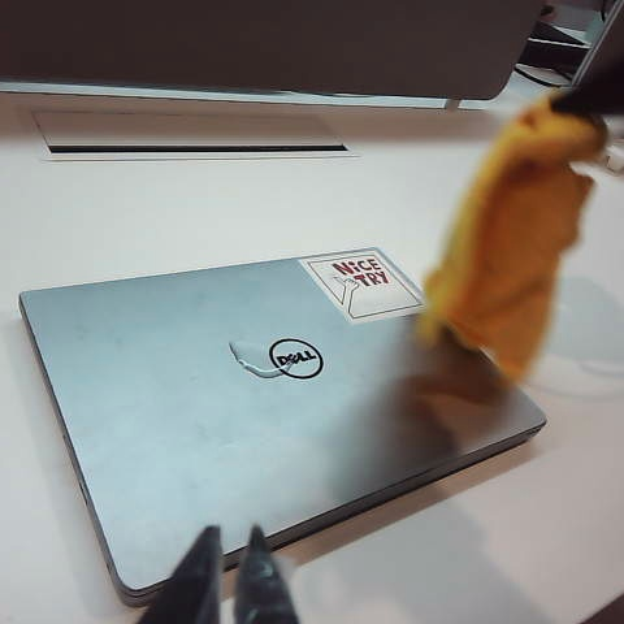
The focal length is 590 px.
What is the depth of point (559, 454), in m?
0.442
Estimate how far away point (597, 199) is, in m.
0.864
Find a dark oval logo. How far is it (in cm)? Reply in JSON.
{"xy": [297, 354], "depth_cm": 42.5}
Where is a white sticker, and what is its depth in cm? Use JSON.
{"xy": [360, 280], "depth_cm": 52.0}
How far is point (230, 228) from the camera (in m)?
0.564
